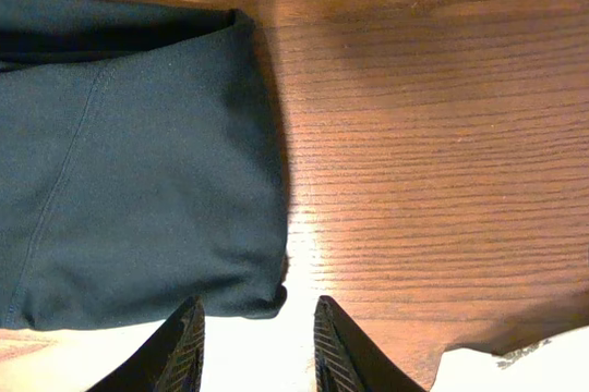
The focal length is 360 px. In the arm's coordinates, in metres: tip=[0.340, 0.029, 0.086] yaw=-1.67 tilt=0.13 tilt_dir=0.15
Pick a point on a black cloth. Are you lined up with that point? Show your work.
Black cloth: at (101, 203)
Going straight down, the gripper lands at: (266, 209)
Error right in the image: about -0.088 m
Error up in the image: about 0.000 m
Image right, in the arm's axes = (cos(yaw), sin(yaw)) = (cos(-1.67), sin(-1.67)) = (-0.099, -0.995)
Image up, in the arm's axes = (-sin(yaw), cos(yaw)) = (0.995, -0.099)
Move = error right * image right + error up * image up = -0.088 * (-0.099, -0.995) + 0.000 * (0.995, -0.099) = (0.009, 0.088) m
Goal = tip + move = (0.340, 0.029) + (0.009, 0.088) = (0.349, 0.117) m
Distance to move = sqrt(0.009^2 + 0.088^2) = 0.088 m
Lined up (within 0.02 m)? 0.088 >= 0.02, so no
